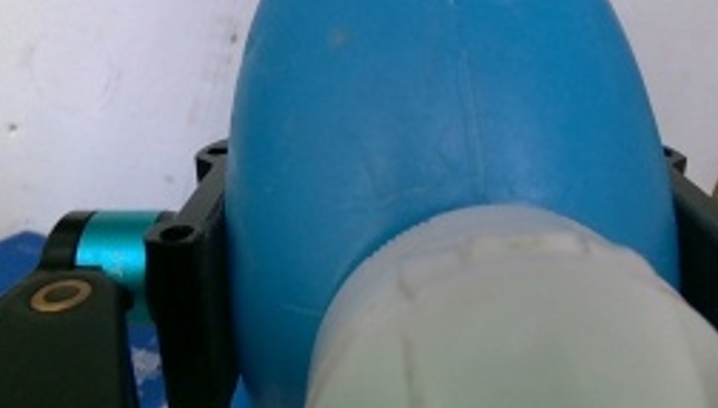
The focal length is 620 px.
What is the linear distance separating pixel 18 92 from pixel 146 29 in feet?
0.295

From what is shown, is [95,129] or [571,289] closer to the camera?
[571,289]

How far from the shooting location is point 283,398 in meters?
0.086

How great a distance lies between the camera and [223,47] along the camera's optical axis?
35.8 centimetres

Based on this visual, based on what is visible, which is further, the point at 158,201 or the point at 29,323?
the point at 158,201

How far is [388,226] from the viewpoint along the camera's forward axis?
0.077 meters

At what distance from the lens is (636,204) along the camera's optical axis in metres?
0.084

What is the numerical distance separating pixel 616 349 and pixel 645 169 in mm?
41

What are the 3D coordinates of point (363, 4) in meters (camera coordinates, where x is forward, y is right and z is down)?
(0.085, 0.001, -0.028)

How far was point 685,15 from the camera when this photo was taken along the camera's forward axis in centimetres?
33.2

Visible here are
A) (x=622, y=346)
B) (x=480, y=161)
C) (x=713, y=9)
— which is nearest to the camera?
(x=622, y=346)

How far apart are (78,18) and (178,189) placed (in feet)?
0.380

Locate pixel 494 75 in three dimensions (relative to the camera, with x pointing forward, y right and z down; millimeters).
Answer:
(81, 18, -17)

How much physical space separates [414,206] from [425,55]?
0.068ft

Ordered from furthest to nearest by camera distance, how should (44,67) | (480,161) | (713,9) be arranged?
(44,67) → (713,9) → (480,161)

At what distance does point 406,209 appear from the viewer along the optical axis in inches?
3.04

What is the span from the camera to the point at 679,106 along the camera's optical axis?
34.4 centimetres

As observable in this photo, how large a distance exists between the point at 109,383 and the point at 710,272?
3.02 inches

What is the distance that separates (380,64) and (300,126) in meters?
0.014

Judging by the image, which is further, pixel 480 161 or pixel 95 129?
pixel 95 129

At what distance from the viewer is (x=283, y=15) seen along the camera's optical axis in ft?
0.299

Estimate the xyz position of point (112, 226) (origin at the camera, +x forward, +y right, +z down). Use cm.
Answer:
(9.1, -3.6, 0.3)

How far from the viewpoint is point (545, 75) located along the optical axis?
82 mm
